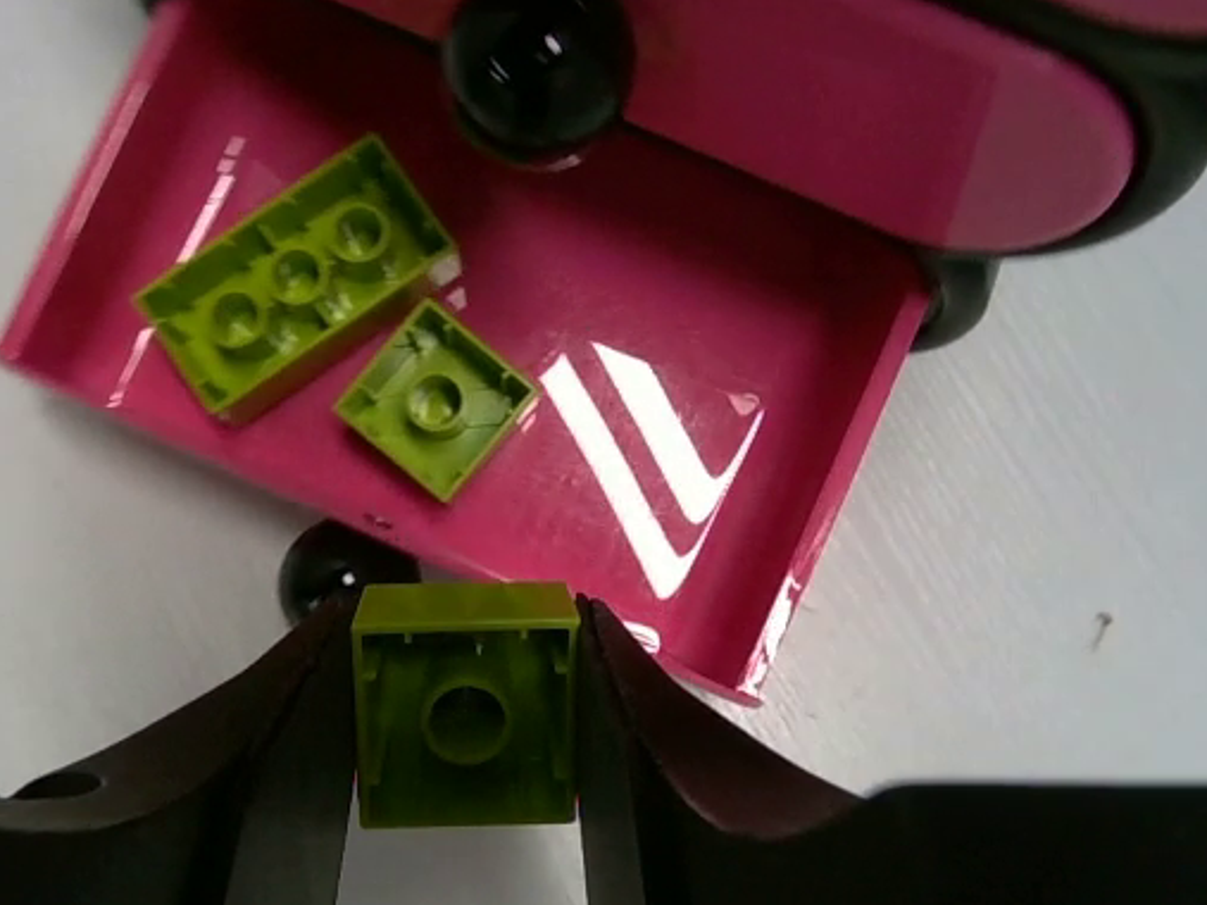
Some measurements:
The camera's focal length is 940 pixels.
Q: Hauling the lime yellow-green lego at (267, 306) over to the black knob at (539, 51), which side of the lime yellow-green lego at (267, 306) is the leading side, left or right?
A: Right.
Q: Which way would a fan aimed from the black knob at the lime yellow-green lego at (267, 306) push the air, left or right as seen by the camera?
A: Left.
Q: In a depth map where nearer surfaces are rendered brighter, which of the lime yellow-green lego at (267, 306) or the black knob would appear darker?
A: The lime yellow-green lego.
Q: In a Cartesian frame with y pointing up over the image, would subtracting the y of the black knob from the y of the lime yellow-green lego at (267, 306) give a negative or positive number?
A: Negative.
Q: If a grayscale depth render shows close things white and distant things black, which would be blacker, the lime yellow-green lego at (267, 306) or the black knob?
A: The lime yellow-green lego.
